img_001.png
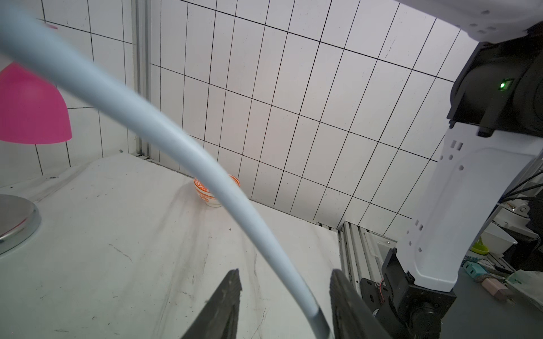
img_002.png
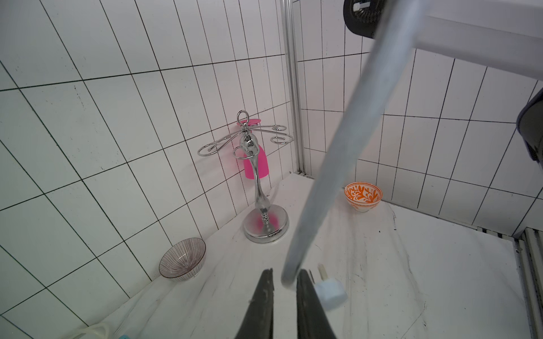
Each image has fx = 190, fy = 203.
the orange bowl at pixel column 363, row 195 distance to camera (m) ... 0.643
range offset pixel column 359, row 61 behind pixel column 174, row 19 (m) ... 0.149
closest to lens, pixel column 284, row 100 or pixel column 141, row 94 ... pixel column 141, row 94
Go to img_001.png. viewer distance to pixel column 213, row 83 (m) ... 0.551
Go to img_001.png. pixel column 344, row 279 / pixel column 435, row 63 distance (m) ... 0.545
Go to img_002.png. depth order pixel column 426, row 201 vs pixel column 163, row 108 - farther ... pixel column 426, row 201
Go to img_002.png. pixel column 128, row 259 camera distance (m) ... 0.462
